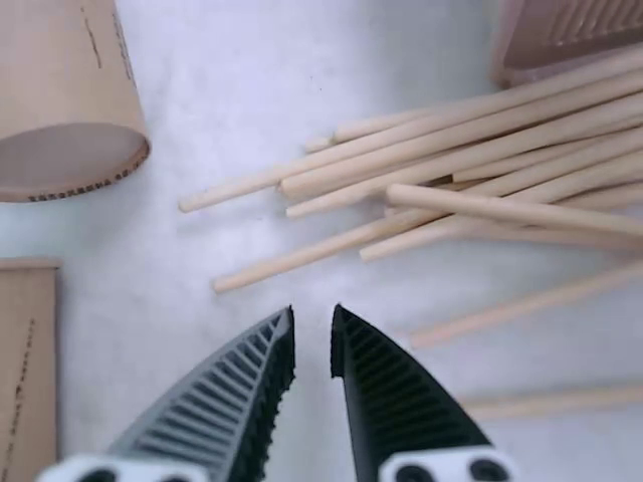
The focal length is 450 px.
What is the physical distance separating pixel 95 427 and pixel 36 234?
82 millimetres

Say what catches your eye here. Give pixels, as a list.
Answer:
- pale wooden chopsticks (482, 136)

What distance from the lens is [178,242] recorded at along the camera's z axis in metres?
0.174

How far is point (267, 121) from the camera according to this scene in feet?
0.577

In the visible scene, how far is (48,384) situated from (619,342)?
0.644ft

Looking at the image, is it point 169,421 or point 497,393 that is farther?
point 497,393

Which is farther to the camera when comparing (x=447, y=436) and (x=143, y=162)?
(x=143, y=162)

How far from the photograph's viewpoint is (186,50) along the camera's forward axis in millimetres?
189

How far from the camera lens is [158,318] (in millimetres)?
171

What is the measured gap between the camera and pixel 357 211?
6.37 inches

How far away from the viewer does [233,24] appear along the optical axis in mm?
186

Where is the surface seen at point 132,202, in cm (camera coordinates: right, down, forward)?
(-7.5, -1.6, 18.2)

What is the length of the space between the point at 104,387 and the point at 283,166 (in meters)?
0.106

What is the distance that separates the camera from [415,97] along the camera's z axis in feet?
0.543

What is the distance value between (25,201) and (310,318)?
0.413ft

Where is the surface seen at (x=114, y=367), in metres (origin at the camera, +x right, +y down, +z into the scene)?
(-0.078, 0.047, 0.172)

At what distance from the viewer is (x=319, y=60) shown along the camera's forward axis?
0.176 meters
